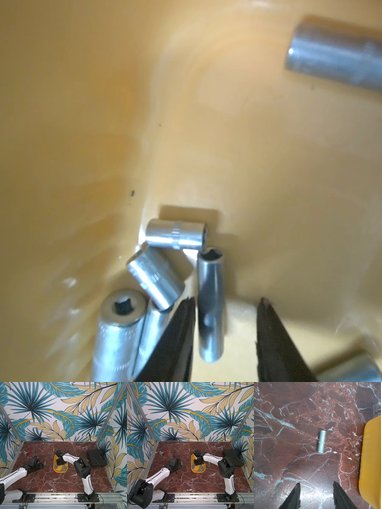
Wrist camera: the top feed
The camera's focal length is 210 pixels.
How far should the jaws open to grab the slim socket at 210,307 in cm? My estimate is 1.2 centimetres.
The slim socket at 210,307: how long in cm? It comes to about 4.9 centimetres.
How far is the slim socket at 210,307 from where the picture was taken in cm? Maybe 8.9 centimetres.
